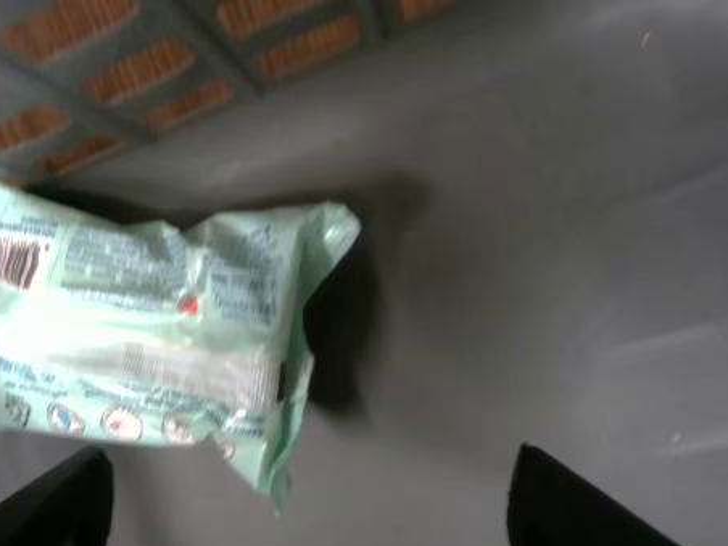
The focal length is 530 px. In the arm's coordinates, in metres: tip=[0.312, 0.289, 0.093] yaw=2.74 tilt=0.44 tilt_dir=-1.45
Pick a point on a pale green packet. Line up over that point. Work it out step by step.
Pale green packet: pixel (148, 353)
Where the gripper would land: (359, 373)
Offset right in the image ≈ -0.057 m
Offset up in the image ≈ 0.011 m
Image right, in the arm's axes = (cos(yaw), sin(yaw)) = (cos(2.74), sin(2.74)) = (-0.920, 0.391)
Image up, in the arm's axes = (-sin(yaw), cos(yaw)) = (-0.391, -0.920)
Move = offset right × image right + offset up × image up = -0.057 × (-0.920, 0.391) + 0.011 × (-0.391, -0.920) = (0.048, -0.032) m
New position = tip + move = (0.312, 0.289) + (0.048, -0.032) = (0.360, 0.257) m
Length of the move = √(0.048² + (-0.032)²) = 0.058 m
Lined up already (within 0.02 m)? 0.058 ≥ 0.02, so no
